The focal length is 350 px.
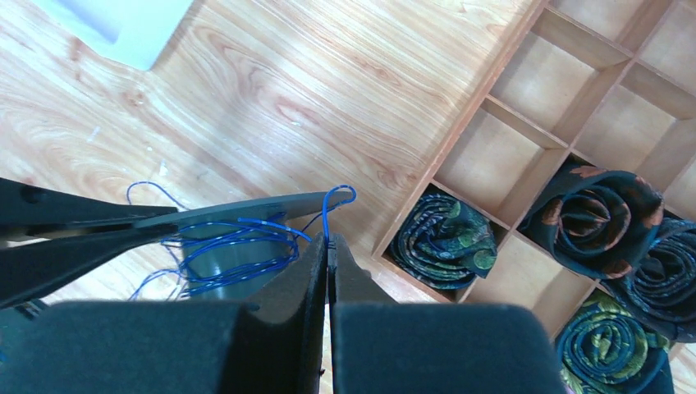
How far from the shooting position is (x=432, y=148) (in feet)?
1.159

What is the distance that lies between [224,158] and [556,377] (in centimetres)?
38.6

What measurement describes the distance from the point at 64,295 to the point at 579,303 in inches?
21.91

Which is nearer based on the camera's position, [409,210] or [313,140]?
[409,210]

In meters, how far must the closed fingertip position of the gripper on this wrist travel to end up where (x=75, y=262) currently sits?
0.112

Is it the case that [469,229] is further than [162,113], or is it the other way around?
[162,113]

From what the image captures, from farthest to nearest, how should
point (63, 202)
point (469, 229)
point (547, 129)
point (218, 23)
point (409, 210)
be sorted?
1. point (218, 23)
2. point (547, 129)
3. point (409, 210)
4. point (469, 229)
5. point (63, 202)

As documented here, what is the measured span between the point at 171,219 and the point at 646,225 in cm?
34.0

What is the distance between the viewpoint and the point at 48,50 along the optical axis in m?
0.396

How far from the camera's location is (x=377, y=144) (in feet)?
1.182

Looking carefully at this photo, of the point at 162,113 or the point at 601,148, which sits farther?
the point at 162,113

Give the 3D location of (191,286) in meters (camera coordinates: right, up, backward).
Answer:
(-0.106, -0.063, -0.244)

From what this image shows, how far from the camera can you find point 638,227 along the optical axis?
0.276 m

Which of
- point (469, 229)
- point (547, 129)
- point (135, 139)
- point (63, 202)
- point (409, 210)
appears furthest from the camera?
point (135, 139)

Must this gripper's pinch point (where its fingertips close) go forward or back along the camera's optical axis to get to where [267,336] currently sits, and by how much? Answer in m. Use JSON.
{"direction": "back", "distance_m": 0.105}

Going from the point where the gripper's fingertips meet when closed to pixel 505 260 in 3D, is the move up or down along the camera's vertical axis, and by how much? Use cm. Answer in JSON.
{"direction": "down", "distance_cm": 4.6}

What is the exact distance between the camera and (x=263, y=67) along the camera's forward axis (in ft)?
1.206

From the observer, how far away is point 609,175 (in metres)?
0.260

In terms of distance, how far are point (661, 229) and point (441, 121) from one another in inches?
7.81

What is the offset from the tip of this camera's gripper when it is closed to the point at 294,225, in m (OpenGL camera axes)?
(-0.048, -0.013, -0.227)

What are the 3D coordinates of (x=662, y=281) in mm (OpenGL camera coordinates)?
(279, -77, -307)

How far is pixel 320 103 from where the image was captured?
36.4 centimetres

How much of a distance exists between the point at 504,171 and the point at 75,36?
48.4 cm

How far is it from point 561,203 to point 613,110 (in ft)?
0.409

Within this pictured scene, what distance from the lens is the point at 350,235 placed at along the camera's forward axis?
1.222ft

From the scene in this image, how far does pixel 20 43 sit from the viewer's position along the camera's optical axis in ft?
1.311

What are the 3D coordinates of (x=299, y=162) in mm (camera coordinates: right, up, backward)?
(-47, 33, -372)
